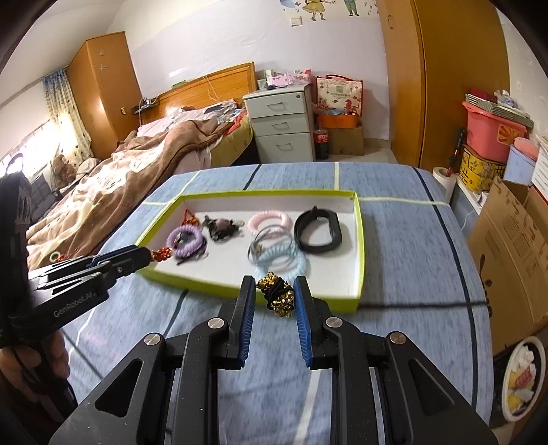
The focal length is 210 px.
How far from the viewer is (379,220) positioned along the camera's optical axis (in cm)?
24.4

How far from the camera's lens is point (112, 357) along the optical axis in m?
0.157

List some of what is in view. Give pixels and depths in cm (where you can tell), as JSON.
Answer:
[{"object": "purple coil band", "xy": [187, 241]}, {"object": "black hair tie", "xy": [221, 227]}, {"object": "pink coil ring", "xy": [271, 220]}, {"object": "green-rimmed white tray", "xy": [360, 239], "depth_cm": 19.8}, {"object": "light-blue coil band", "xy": [284, 262]}, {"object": "gold-bead black bracelet", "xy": [279, 294]}]

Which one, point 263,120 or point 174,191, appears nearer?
point 174,191

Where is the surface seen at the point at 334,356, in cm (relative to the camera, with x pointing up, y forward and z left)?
(-4.4, 6.2, -2.2)

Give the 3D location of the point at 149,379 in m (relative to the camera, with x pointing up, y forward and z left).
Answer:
(-0.044, 0.043, 0.036)

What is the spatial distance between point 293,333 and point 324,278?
64 millimetres

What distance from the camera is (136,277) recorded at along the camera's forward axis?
0.808 feet

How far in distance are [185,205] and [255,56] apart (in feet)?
5.465

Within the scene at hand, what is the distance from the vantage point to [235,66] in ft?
4.282

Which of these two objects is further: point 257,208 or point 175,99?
point 175,99

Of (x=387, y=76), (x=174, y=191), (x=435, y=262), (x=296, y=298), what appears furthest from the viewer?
(x=387, y=76)

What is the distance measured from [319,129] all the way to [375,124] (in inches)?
20.54

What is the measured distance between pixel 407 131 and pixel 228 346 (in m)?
1.282

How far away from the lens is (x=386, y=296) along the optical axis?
0.560ft

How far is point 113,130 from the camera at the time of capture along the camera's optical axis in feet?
5.046

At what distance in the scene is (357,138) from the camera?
1.367 meters

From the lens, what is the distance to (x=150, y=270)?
0.698 ft
